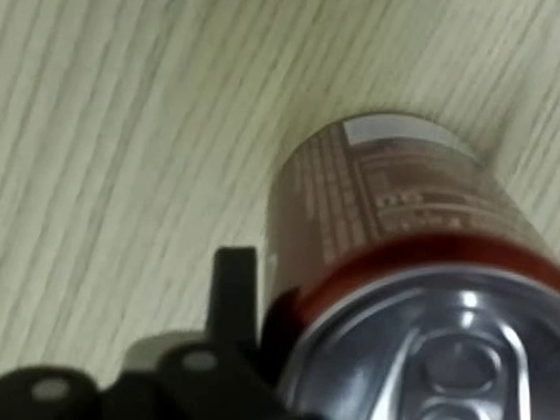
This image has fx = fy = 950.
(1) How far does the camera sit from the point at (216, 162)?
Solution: 0.240 meters
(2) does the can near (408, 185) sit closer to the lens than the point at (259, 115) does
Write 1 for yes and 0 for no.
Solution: 1
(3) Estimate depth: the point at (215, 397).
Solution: 0.116 meters
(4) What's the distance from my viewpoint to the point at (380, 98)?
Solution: 0.234 meters
